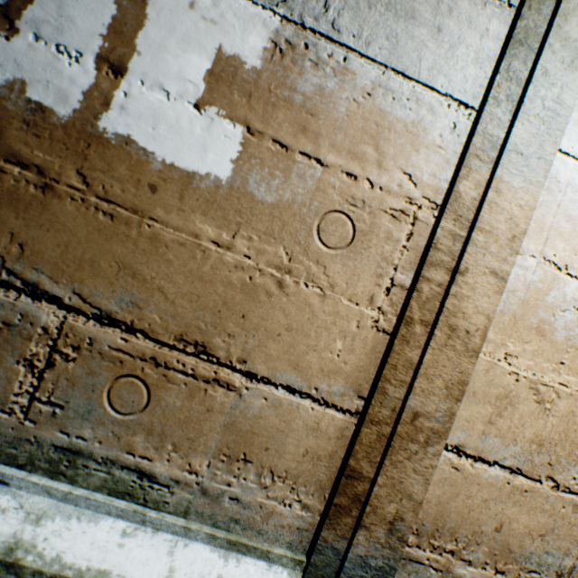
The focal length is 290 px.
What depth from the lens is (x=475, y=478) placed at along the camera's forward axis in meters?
0.91

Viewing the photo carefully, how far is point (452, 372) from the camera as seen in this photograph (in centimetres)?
85

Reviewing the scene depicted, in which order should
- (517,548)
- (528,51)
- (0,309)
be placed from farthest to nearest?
(517,548), (528,51), (0,309)

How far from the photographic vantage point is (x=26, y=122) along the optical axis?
761 mm

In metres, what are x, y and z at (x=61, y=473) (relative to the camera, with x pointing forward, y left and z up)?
(0.79, 0.62, -0.51)

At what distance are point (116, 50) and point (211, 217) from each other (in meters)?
0.51

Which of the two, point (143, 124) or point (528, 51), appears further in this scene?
point (528, 51)

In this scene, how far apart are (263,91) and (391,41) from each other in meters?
0.41

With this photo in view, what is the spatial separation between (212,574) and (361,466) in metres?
0.50

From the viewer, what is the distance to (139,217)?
79 cm

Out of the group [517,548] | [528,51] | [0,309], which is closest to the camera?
[0,309]

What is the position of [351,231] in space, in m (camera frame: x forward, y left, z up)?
(0.85, -0.18, 0.17)

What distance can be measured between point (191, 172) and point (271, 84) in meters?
0.34

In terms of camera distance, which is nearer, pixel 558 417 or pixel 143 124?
pixel 143 124

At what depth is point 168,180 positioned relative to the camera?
2.62ft

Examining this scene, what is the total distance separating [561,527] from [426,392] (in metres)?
0.70

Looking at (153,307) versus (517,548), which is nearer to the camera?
(153,307)

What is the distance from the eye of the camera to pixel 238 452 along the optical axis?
0.84 m

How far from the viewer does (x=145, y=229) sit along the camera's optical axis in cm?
80

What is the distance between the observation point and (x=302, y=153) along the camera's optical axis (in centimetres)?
83

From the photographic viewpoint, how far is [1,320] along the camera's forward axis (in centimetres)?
77

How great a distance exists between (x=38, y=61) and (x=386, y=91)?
950mm

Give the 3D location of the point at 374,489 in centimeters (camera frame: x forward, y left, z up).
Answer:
(82, -24, -57)
